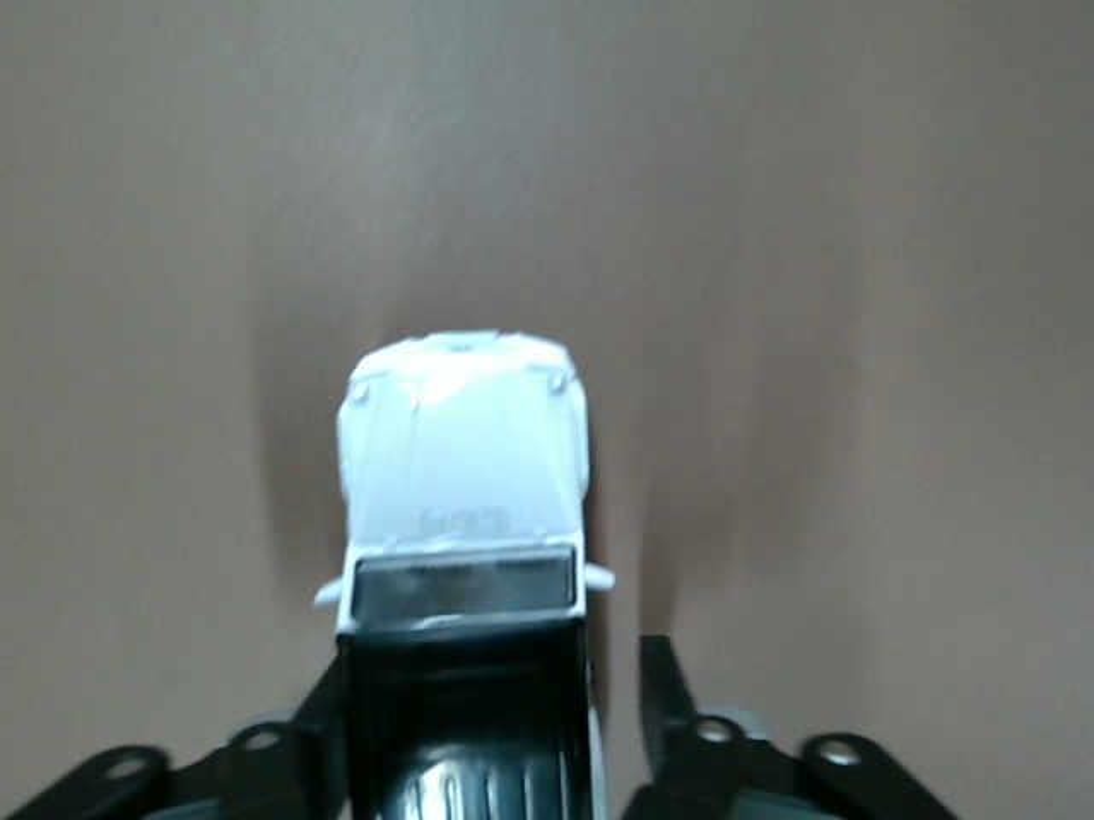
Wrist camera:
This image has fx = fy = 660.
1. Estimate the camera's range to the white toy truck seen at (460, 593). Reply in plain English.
It's roughly 12.6 cm from the lens.
